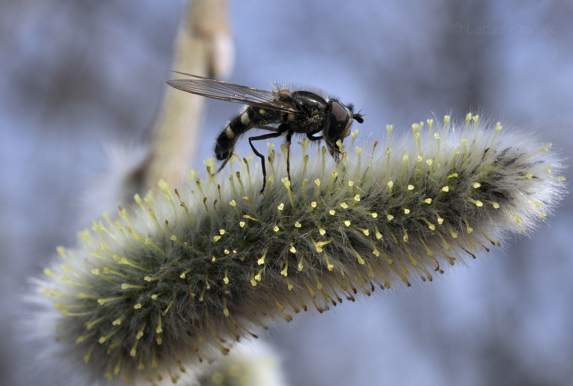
Does the willow catkin at [290, 243] fit in 20 mm of space side to side?
(A) Yes
(B) No
Answer: (A)
Depth reading at the fly at [276, 116]?
(A) 28 mm
(B) 46 mm
(C) 18 mm
Answer: (B)
how long the fly at [276, 116] in real life
Use millimeters. Roughly is fine.
Answer: 12 mm
How long is the willow catkin at [290, 243], as best you can tell?
(A) 47 mm
(B) 18 mm
(C) 12 mm
(D) 29 mm
Answer: (D)
What's the distance from my viewpoint to the willow catkin at [290, 243]?
(A) 68 mm
(B) 39 mm
Answer: (B)
